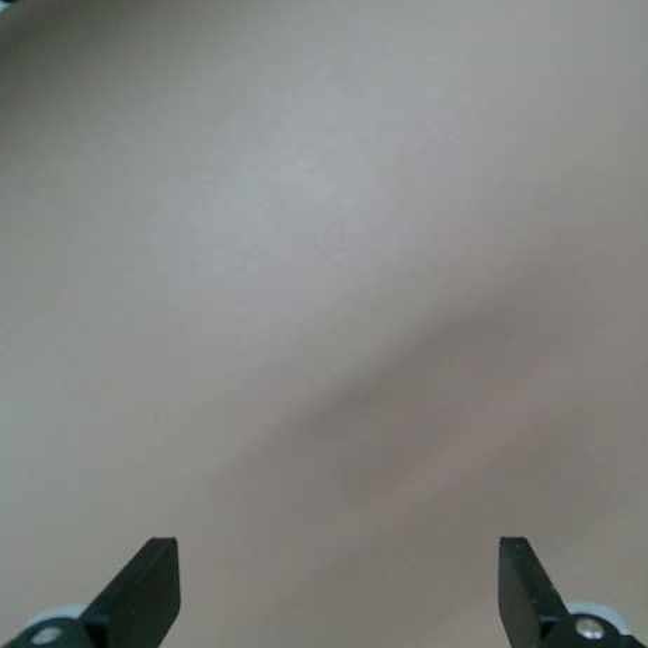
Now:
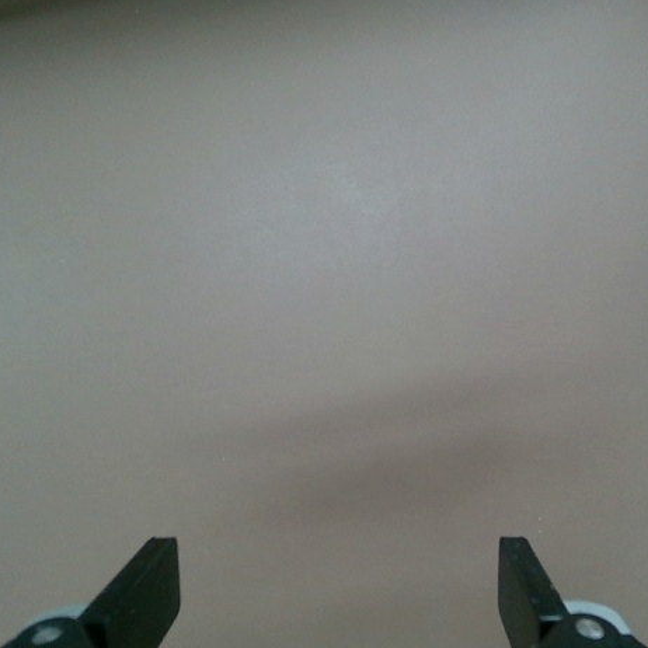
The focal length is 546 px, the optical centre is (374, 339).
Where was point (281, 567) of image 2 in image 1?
[411, 588]
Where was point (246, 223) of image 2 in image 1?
[231, 267]
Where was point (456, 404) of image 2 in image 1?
[523, 361]
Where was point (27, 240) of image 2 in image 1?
[16, 378]
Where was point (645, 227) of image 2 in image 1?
out of view
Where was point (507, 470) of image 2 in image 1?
[600, 405]
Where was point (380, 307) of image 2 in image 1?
[406, 295]
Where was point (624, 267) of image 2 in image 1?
[647, 145]
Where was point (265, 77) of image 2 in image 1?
[183, 102]
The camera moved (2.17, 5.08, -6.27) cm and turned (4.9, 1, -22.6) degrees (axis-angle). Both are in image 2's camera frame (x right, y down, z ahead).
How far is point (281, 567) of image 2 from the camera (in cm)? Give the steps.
Same point in image 1: (411, 588)
Lens distortion: small
Corrected for the turn = (411, 588) rotated by (-4.9, -1, 22.6) degrees = (291, 639)
Disparity in y = 639 - 567 = 72 px
Pixels from centre = 639 - 339 = 300 px
Depth = (focal length * move down - pixels from centre * move ahead) / disparity = (546 * 5.08 - 300 * (-6.27)) / 72 = (2773.68 - (-1881)) / 72 = 4654.68 / 72 = 64.6 cm
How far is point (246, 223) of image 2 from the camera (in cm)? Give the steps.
Same point in image 1: (231, 267)
Lens distortion: small
Corrected for the turn = (231, 267) rotated by (-4.9, -1, 22.6) degrees = (252, 262)
Disparity in y = 262 - 223 = 39 px
Pixels from centre = 262 - 339 = -77 px
Depth = (focal length * move down - pixels from centre * move ahead) / disparity = (546 * 5.08 - (-77) * (-6.27)) / 39 = (2773.68 - 482.79) / 39 = 2290.89 / 39 = 58.7 cm
